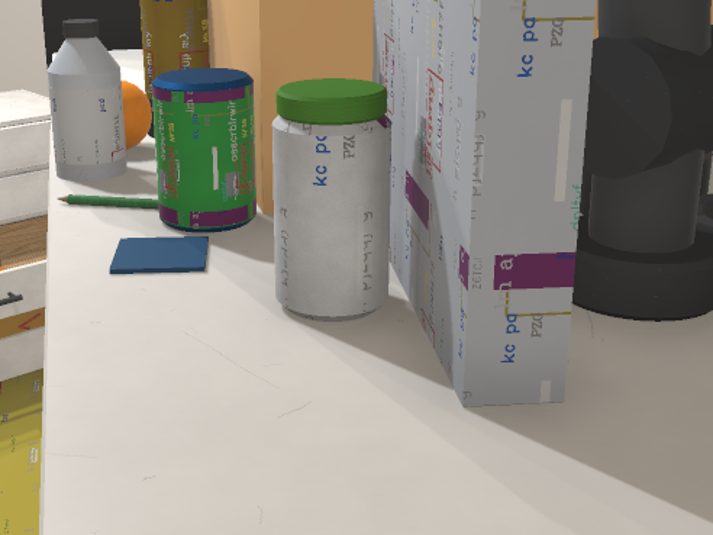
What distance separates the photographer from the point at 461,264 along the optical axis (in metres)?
0.488

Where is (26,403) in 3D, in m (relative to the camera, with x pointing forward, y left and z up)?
(2.006, 0.657, -0.273)

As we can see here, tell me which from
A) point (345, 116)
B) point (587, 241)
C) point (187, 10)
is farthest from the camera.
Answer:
point (187, 10)

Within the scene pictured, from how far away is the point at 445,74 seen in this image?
502 mm

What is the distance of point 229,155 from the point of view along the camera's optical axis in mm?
724

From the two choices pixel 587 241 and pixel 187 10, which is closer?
pixel 587 241

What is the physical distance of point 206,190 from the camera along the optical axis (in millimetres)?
726

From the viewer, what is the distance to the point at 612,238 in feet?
2.007

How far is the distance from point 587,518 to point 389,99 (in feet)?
1.076

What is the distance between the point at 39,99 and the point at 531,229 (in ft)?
6.524

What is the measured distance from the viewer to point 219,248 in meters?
0.710

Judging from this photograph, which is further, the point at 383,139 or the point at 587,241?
the point at 587,241

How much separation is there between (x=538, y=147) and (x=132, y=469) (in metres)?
0.228

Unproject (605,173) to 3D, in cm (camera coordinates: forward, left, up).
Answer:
(58.8, -14.0, 5.3)

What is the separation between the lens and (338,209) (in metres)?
0.564

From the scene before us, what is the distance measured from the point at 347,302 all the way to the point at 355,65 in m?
0.248

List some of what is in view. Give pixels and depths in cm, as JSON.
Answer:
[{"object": "pen", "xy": [110, 202], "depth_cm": 79.5}, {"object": "can", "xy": [205, 148], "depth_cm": 71.5}]

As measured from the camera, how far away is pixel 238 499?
42.3cm
